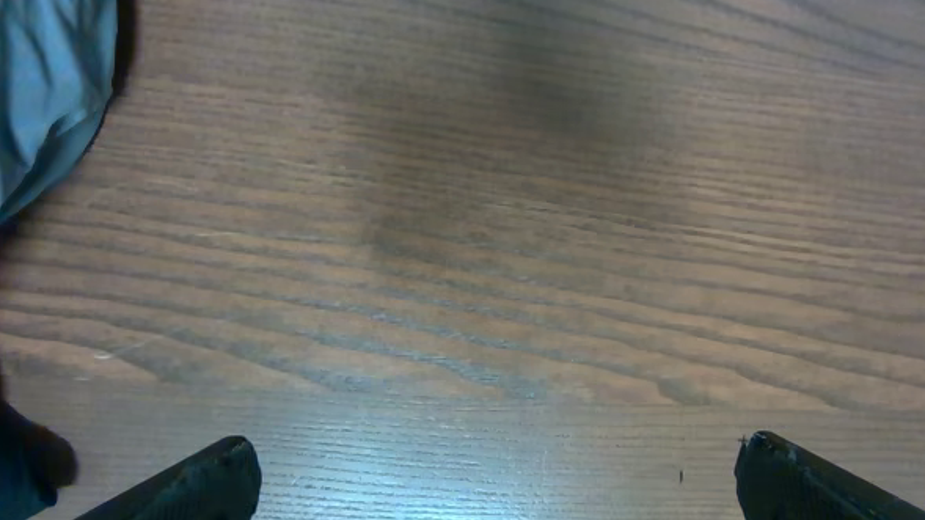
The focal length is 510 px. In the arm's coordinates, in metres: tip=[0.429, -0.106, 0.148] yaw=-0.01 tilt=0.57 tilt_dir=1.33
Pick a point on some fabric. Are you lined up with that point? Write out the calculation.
Fabric: pixel (54, 32)
Spot straight below the gripper: (450, 379)
Offset right in the picture ≈ -0.162 m
Offset up in the picture ≈ 0.140 m
Picture right, in the arm's axes = (cos(yaw), sin(yaw)) = (cos(-0.01), sin(-0.01)) = (1.000, -0.010)
Picture up, in the arm's axes = (-sin(yaw), cos(yaw)) = (0.010, 1.000)
Move = offset right × picture right + offset up × picture up = -0.162 × (1.000, -0.010) + 0.140 × (0.010, 1.000) = (-0.161, 0.142) m
New position = tip + move = (0.429, -0.106) + (-0.161, 0.142) = (0.268, 0.036) m
Distance to move = √((-0.161)² + 0.142²) = 0.215 m
Lined up (within 0.02 m)? 0.215 ≥ 0.02, so no
